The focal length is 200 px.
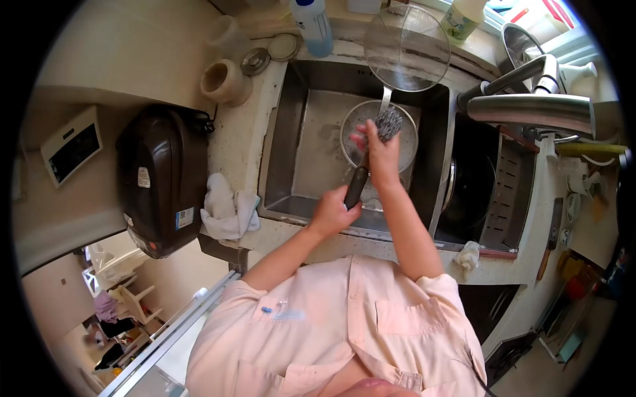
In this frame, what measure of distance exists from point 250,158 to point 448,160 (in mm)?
475

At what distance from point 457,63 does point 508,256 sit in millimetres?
577

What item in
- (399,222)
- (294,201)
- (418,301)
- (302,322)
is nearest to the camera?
(302,322)

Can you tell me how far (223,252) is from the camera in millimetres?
743

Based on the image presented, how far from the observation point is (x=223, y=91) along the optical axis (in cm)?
34.9

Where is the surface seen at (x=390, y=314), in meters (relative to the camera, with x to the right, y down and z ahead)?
(0.095, 0.156, 0.241)

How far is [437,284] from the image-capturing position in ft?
0.891

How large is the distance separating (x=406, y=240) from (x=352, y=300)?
0.131m

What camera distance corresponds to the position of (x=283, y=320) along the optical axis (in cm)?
23.2

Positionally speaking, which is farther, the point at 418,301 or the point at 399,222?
the point at 399,222

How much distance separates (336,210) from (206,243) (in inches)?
23.91

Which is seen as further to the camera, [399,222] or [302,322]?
[399,222]

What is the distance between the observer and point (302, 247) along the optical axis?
37.0 cm

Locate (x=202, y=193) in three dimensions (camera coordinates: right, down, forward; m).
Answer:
(-0.295, -0.021, 0.437)

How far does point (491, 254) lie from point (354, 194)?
46.3cm

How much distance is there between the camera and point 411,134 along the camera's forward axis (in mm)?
535

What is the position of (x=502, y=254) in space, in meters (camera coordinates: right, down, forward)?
(0.542, 0.157, 0.416)

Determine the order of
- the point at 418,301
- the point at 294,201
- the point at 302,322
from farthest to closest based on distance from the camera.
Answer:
the point at 294,201 > the point at 418,301 > the point at 302,322

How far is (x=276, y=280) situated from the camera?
352 millimetres

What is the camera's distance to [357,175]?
0.356 m

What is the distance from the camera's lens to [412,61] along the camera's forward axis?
367 millimetres

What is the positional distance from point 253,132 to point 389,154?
0.325 m
